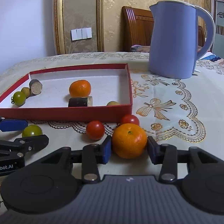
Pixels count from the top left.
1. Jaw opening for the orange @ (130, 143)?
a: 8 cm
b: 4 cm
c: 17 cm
b
